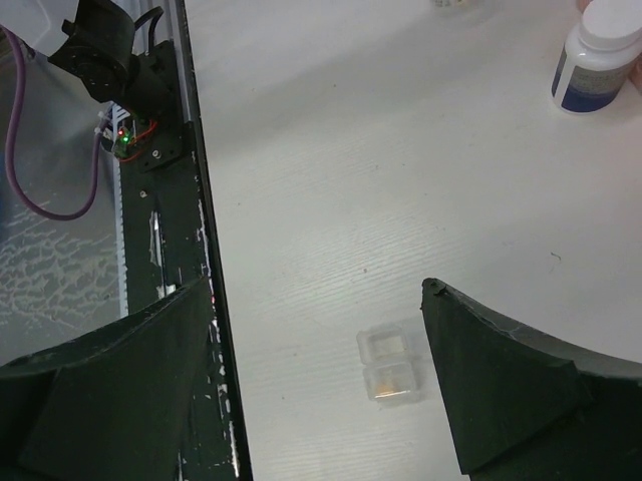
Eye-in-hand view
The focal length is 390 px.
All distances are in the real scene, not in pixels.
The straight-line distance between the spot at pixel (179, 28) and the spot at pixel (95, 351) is 60.0 centimeters.
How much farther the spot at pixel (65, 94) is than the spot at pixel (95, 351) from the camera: 53.5 centimeters.
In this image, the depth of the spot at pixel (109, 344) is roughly 8.4 centimeters.
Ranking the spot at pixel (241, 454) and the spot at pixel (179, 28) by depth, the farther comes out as the spot at pixel (179, 28).
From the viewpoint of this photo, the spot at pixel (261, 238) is 41.8 centimeters away.
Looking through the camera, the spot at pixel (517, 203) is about 33.6 centimeters away.
